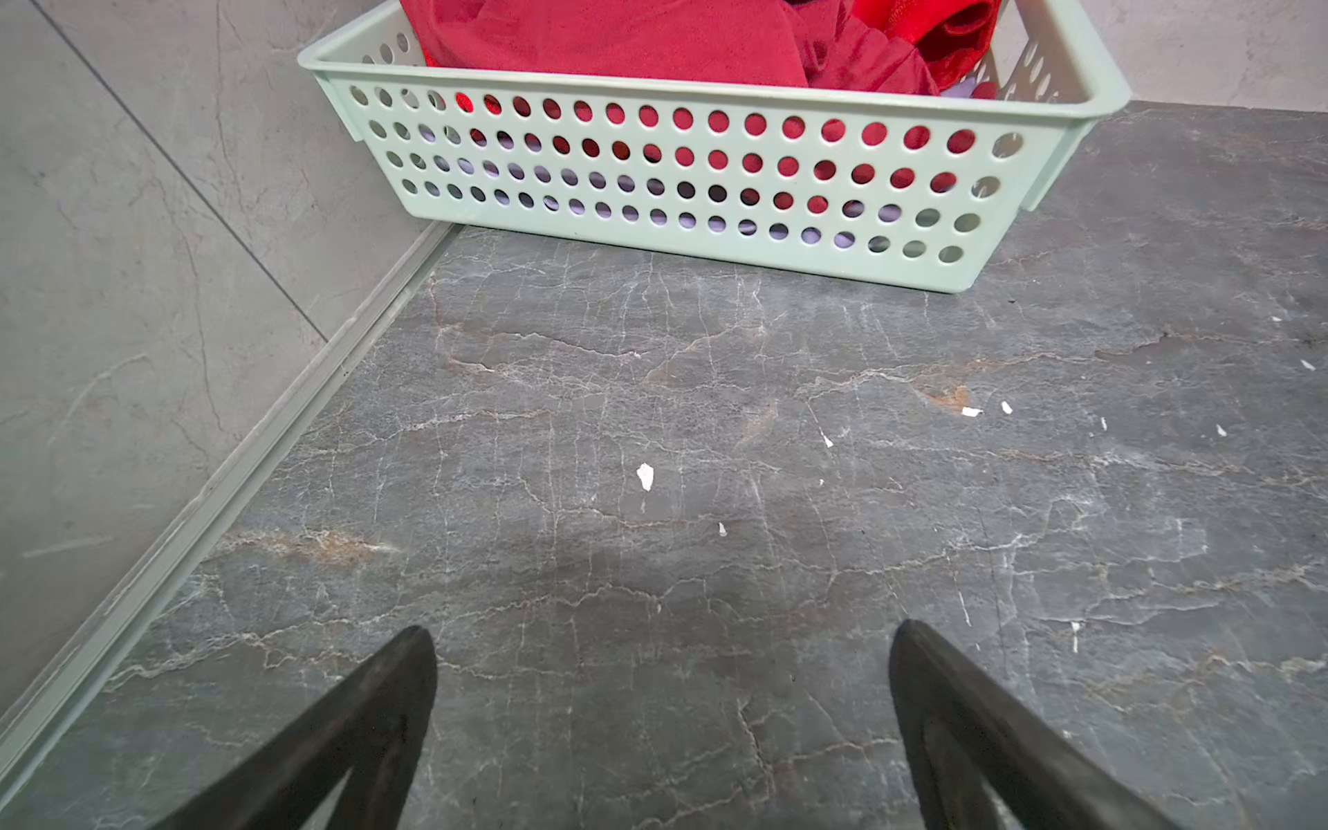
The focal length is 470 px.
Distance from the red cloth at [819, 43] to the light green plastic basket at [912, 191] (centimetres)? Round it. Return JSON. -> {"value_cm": 12}
